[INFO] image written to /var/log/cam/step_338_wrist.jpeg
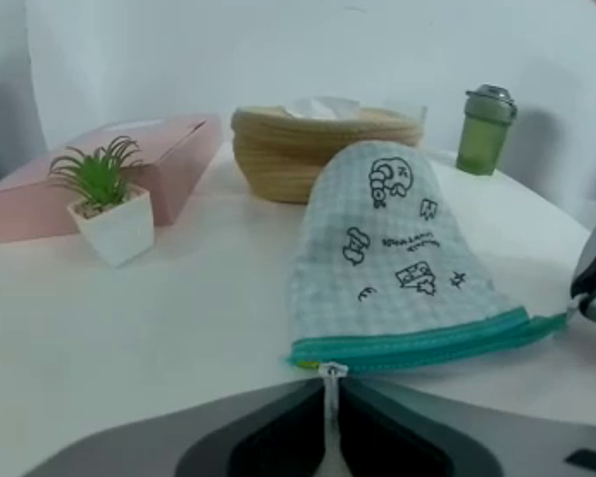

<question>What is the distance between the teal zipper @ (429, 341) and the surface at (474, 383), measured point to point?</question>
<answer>Looks like 0.034 metres.</answer>
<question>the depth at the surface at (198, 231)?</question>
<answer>The depth is 0.225 metres.</answer>
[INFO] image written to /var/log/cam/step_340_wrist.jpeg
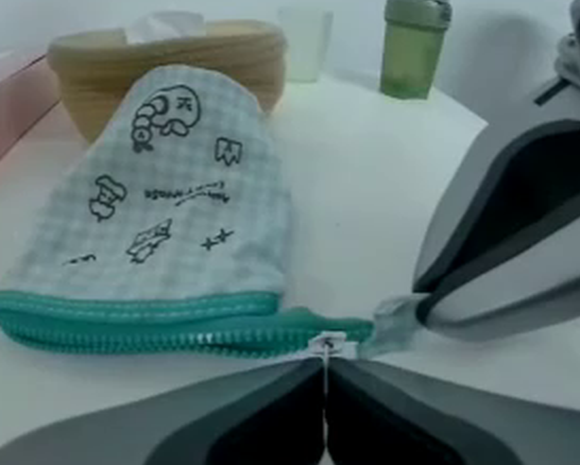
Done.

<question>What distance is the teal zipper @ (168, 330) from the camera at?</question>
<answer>About 0.117 metres.</answer>
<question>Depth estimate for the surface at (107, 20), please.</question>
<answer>Close to 0.466 metres.</answer>
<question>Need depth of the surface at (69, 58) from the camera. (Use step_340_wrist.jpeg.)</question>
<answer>I'd say 0.201 metres.</answer>
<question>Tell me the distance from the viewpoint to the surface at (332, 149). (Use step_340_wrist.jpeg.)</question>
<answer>Looks like 0.273 metres.</answer>
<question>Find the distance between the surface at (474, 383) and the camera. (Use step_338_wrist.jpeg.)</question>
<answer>Close to 0.101 metres.</answer>
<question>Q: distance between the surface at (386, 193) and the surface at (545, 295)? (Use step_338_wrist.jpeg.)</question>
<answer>About 0.154 metres.</answer>
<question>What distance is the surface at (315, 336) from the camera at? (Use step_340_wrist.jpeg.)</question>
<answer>That's 0.130 metres.</answer>
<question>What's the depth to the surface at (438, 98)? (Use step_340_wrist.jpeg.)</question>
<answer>Somewhere near 0.414 metres.</answer>
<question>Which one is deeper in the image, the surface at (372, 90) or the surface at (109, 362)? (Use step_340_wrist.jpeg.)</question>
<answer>The surface at (372, 90) is further.</answer>
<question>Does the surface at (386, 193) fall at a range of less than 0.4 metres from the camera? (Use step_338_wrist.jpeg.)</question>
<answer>yes</answer>
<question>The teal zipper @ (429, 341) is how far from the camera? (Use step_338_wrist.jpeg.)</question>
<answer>Approximately 0.111 metres.</answer>
